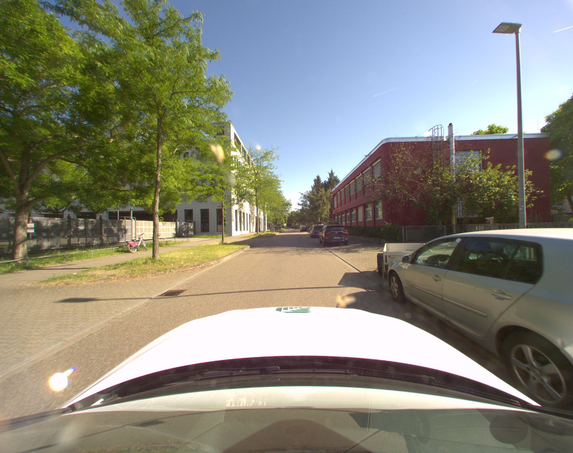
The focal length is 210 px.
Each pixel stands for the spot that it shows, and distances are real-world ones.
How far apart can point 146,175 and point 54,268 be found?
5.29 metres

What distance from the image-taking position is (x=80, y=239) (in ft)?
53.2

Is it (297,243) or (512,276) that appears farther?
(297,243)

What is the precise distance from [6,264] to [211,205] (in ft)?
91.0

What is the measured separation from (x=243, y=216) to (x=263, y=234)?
9504mm

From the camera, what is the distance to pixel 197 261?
9178 millimetres

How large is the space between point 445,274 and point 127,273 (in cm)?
849

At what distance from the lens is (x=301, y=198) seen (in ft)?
193

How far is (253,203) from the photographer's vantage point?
35998 millimetres

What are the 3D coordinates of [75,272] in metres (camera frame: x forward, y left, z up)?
(7.40, 7.42, -1.60)

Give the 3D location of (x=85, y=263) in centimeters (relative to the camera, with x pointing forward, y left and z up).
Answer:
(941, 900, -167)

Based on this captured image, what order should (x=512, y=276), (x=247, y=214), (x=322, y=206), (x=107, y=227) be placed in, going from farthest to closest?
(x=322, y=206), (x=247, y=214), (x=107, y=227), (x=512, y=276)

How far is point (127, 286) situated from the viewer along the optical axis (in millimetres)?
5920

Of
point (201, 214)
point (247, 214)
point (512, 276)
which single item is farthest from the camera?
point (247, 214)

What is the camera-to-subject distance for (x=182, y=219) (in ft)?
116

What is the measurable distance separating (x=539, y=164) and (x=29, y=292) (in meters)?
31.2

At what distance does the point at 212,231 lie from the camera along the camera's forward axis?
35.3m

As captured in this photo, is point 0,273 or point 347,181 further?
point 347,181

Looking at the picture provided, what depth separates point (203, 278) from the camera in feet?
21.9

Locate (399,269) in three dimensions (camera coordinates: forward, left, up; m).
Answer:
(4.21, -2.15, -0.85)

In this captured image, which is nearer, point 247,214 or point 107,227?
point 107,227

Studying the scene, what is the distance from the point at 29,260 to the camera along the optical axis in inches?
349

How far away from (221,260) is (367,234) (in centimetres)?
1320
